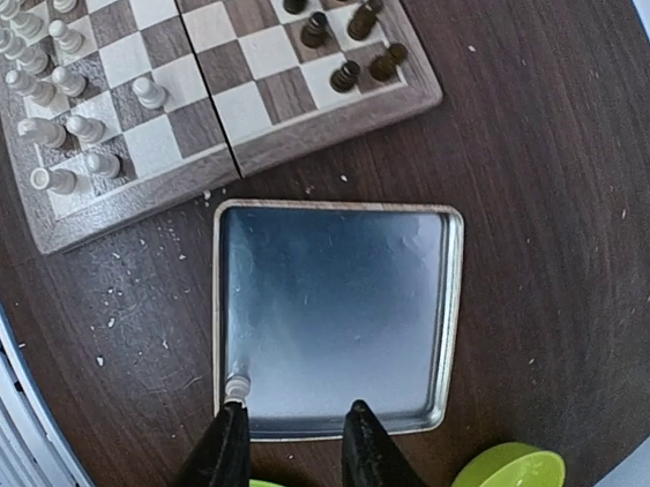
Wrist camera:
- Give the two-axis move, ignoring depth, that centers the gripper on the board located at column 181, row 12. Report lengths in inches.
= left by 2.8, then up by 4.4
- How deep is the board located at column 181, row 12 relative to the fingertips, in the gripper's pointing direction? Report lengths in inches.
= 7.6
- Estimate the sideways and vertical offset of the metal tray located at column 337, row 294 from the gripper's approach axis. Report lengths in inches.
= right by 1.2, then down by 2.8
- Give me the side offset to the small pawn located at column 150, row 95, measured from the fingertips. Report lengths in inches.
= left by 3.3
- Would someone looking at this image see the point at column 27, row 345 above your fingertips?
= yes
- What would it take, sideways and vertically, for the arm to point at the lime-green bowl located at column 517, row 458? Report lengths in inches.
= right by 6.8, then down by 7.0
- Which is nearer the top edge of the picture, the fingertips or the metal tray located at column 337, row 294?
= the metal tray located at column 337, row 294
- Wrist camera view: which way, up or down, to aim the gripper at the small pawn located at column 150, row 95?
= up
